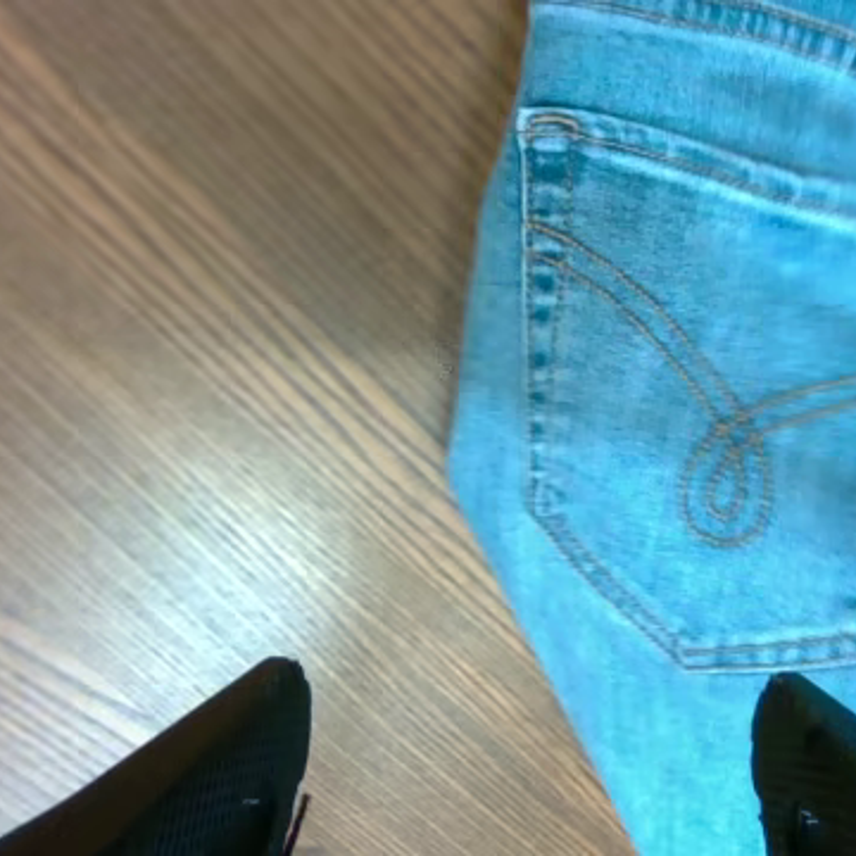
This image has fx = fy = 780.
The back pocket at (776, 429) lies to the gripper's right.
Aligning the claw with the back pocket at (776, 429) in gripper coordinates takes 3.3 in to the right and 1.8 in down.
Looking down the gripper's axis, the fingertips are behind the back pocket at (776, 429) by 6.7 in.
